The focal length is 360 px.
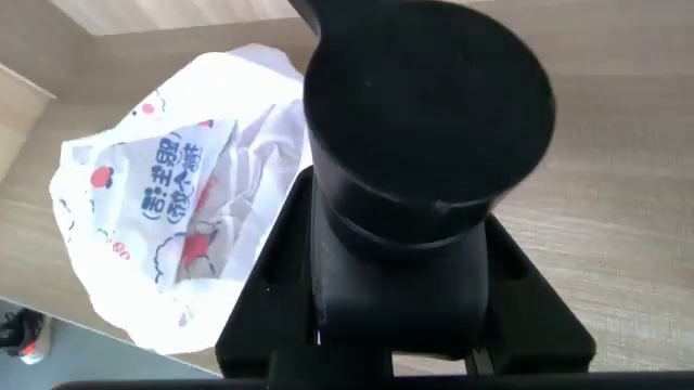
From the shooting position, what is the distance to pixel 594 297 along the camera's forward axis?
28.8cm

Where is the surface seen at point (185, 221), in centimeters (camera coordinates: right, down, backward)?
(-19.3, 3.4, -43.2)

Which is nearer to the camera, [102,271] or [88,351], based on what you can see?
[102,271]

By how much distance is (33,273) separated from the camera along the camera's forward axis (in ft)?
1.545

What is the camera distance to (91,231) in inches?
14.10

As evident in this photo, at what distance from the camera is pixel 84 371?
45.53 inches

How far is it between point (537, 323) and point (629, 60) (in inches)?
16.55

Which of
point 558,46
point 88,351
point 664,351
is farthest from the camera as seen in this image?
point 88,351

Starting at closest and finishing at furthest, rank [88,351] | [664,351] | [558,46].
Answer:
[664,351] → [558,46] → [88,351]

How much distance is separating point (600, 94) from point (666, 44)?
0.085 m

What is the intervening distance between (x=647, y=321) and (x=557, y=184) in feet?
0.425

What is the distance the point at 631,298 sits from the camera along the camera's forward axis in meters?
0.281

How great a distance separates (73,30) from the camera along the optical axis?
2.105 ft

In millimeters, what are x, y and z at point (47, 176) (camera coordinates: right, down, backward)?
(-470, -28, -554)

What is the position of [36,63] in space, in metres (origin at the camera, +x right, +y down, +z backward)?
(-0.532, -0.227, -0.606)

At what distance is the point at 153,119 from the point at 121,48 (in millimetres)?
345

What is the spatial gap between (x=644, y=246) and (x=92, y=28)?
87.8cm

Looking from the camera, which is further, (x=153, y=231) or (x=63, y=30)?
(x=63, y=30)

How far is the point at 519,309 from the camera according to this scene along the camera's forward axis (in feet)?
0.247

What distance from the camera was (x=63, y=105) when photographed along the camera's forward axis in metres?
0.626

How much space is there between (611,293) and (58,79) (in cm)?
87.2

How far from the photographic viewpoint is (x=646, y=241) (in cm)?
29.5

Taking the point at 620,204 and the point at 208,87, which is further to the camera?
the point at 208,87
